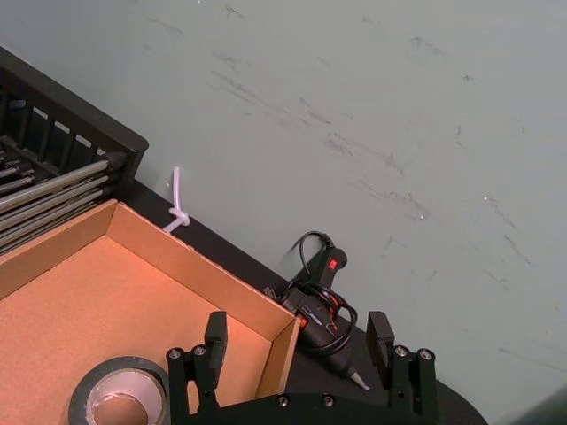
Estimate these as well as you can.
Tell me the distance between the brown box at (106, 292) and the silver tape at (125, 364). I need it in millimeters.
80 mm
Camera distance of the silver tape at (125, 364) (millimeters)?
217 mm
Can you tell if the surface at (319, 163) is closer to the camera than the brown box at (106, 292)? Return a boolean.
false
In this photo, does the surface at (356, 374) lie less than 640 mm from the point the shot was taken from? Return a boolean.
true
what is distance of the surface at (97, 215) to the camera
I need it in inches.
11.3 in
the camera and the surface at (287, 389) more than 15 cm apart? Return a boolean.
true
